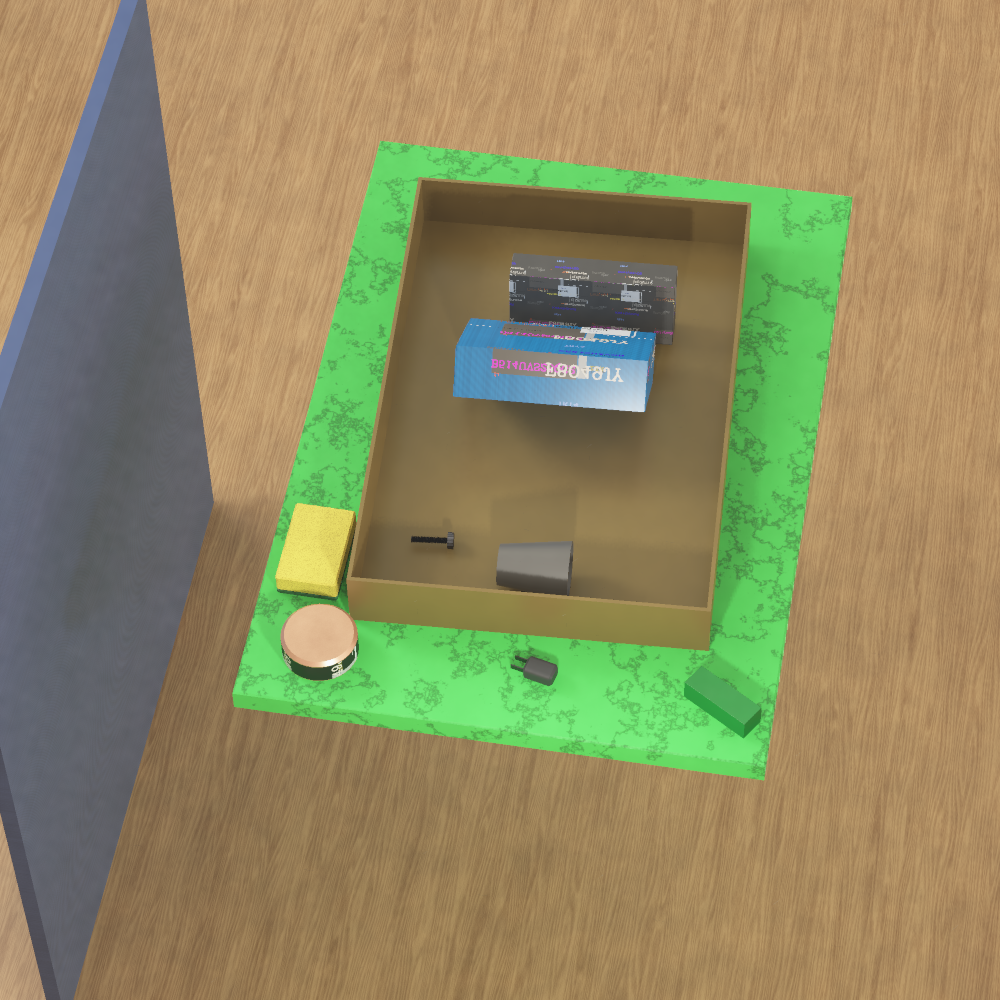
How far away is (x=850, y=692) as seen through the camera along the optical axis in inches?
187.27

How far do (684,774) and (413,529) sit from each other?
0.907m

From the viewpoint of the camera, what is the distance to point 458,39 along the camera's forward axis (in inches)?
217.69

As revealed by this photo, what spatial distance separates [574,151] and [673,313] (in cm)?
138.8

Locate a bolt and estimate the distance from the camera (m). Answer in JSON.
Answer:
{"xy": [436, 540], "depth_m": 3.890}

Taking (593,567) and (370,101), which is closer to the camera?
(593,567)

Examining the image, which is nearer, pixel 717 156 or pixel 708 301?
pixel 708 301

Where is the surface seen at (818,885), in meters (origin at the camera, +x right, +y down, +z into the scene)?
(0.421, 0.510, 4.571)

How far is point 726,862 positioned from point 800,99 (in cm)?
140.6

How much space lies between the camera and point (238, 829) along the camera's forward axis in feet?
15.217

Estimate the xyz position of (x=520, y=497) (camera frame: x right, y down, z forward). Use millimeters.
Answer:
(23, -3, 3939)

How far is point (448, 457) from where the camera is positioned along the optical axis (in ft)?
13.045

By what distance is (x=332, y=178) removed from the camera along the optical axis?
535.1 centimetres

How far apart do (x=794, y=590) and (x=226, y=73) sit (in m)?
1.328

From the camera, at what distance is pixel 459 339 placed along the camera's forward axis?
12.903 ft

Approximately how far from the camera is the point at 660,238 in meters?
4.174

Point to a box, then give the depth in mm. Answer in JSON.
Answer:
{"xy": [594, 294], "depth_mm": 4023}

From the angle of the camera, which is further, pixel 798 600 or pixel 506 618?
pixel 798 600

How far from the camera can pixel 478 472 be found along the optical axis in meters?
3.962
